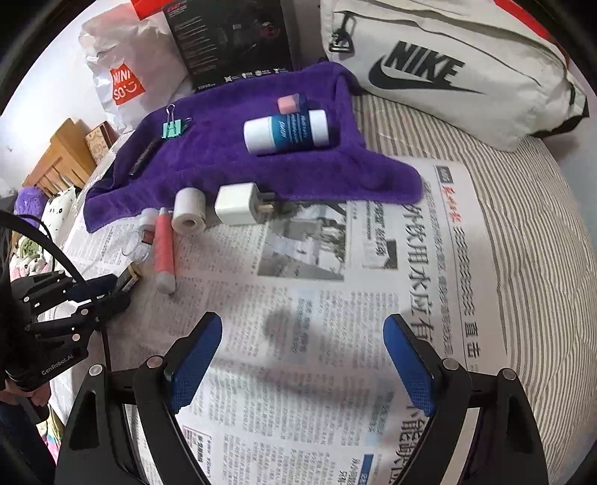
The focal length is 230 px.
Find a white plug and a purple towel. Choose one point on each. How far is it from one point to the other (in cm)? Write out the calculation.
White plug: pixel (239, 202), depth ~ 15.9 cm
Purple towel: pixel (210, 157), depth ~ 22.6 cm
Offset in the image plane ~ 9.1 cm
Depth offset = 22.6 - 15.9 = 6.7 cm
Distance = sqrt(offset in the image plane**2 + depth offset**2) = sqrt(9.1**2 + 6.7**2) = 11.3 cm
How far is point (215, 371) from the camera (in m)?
0.126
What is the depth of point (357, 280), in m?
0.146
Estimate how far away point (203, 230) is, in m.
0.185
